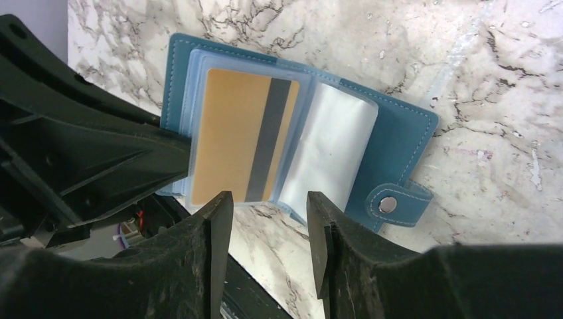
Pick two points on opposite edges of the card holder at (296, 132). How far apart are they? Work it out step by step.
Physical size ≈ 14.5 cm
Edge pixels: (161, 118), (421, 152)
Size in pixels = √((421 − 161)² + (152 − 118)²) = 262 px
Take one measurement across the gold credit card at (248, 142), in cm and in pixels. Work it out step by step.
Physical size ≈ 5.1 cm
Edge pixels: (199, 135), (282, 148)
Size in pixels = √((282 − 199)² + (148 − 135)²) = 84 px
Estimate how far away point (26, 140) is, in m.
0.132
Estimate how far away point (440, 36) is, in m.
0.148
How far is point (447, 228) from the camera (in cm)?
16.2
